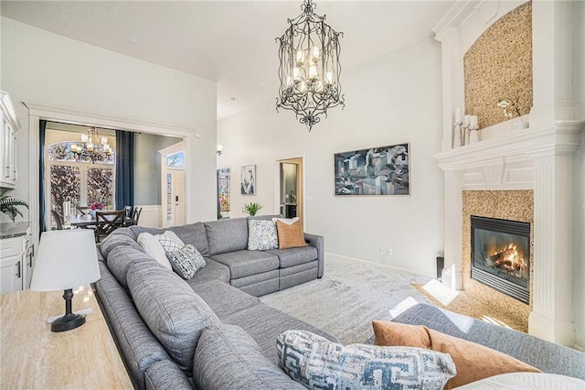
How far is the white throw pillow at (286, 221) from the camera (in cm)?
382.8
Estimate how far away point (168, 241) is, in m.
2.71
